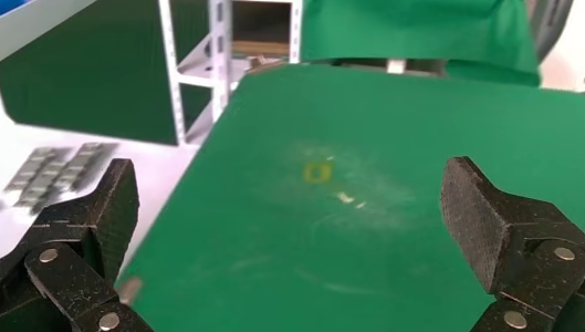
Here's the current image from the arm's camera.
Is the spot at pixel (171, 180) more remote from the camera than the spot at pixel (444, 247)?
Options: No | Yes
Yes
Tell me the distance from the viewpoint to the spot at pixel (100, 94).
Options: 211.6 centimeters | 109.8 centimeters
211.6 centimeters
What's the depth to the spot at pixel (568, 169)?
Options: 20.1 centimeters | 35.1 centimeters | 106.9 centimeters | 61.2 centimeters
61.2 centimeters
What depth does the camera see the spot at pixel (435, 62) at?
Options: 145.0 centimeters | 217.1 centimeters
145.0 centimeters
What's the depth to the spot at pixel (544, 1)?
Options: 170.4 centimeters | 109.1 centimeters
170.4 centimeters
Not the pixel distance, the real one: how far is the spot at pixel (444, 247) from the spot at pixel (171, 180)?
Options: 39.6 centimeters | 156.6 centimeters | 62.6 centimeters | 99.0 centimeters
39.6 centimeters
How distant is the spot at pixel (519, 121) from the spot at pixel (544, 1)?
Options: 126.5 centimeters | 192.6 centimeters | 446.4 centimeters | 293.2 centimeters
126.5 centimeters
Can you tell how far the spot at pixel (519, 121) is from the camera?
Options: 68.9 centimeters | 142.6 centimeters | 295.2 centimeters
68.9 centimeters
